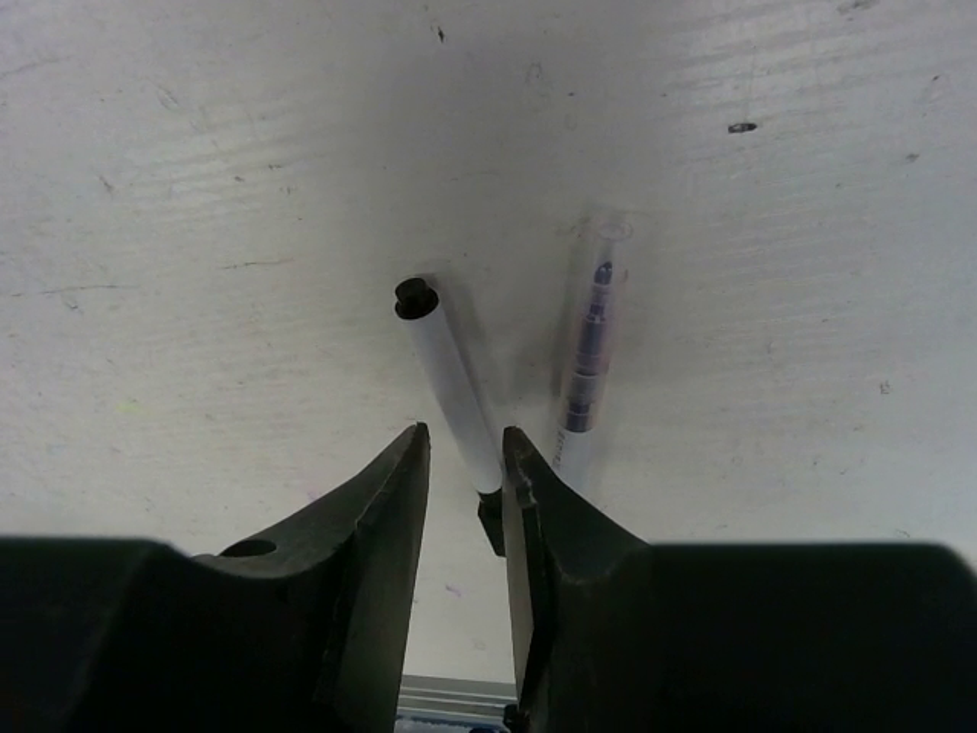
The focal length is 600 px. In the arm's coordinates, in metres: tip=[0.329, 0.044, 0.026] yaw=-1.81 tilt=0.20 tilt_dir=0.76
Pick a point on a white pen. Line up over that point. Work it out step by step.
White pen: at (451, 390)
Spot straight below the gripper: (470, 414)
Error right in the picture ~ -0.004 m
Error up in the picture ~ 0.009 m
Picture right, in the arm's axes = (cos(yaw), sin(yaw)) = (cos(-1.81), sin(-1.81)) = (-0.237, -0.972)
Picture up, in the arm's axes = (-sin(yaw), cos(yaw)) = (0.972, -0.237)
Move = error right * picture right + error up * picture up = -0.004 * (-0.237, -0.972) + 0.009 * (0.972, -0.237) = (0.010, 0.002) m
Target = tip + move = (0.329, 0.044) + (0.010, 0.002) = (0.339, 0.046) m
Length of the move = sqrt(0.010**2 + 0.002**2) = 0.010 m
Already lined up (within 0.02 m)? 0.010 < 0.02, so yes
